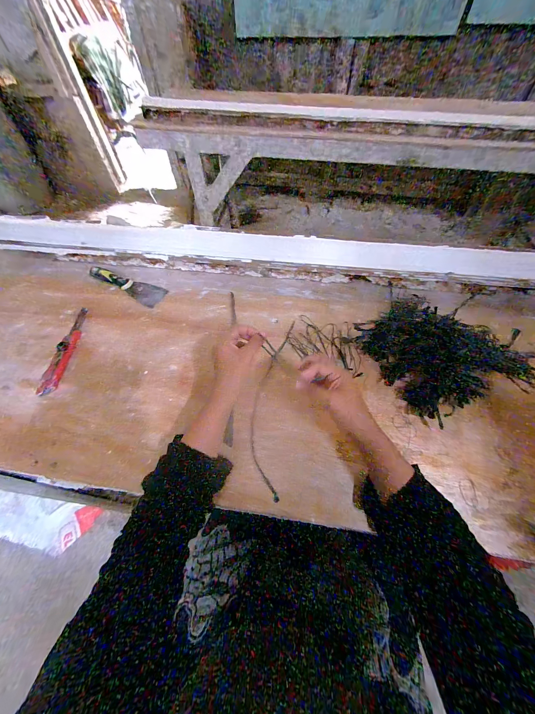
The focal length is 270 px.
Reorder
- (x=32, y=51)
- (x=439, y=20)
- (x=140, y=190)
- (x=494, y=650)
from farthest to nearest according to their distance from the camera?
(x=140, y=190) > (x=32, y=51) > (x=439, y=20) > (x=494, y=650)

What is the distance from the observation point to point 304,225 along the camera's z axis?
210.3 cm

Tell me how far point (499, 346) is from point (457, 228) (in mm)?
1691

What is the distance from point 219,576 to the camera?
1.405ft

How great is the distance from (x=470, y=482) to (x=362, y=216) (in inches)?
79.80

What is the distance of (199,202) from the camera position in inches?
54.83

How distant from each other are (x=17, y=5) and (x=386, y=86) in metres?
2.138

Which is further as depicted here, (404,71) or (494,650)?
(404,71)

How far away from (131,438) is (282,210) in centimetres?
210.9

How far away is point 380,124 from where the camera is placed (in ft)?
3.424

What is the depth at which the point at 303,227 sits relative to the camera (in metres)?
2.107

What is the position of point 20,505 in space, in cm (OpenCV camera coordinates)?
(-95.7, 57.4, 104.1)

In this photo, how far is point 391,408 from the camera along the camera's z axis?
1.427ft

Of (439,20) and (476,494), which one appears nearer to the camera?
(476,494)

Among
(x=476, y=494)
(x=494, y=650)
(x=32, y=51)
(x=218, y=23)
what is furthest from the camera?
(x=32, y=51)

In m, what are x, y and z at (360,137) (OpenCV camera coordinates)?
(0.375, -0.887, 1.083)

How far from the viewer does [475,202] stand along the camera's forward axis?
158.3cm

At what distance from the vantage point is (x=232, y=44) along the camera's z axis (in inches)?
62.71

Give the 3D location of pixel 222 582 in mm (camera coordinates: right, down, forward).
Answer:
(-71, 355, 423)

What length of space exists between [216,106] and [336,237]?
3.890ft

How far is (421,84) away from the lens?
1.543 metres

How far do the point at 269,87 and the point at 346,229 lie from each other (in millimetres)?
1021

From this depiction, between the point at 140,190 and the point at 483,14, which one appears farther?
the point at 140,190
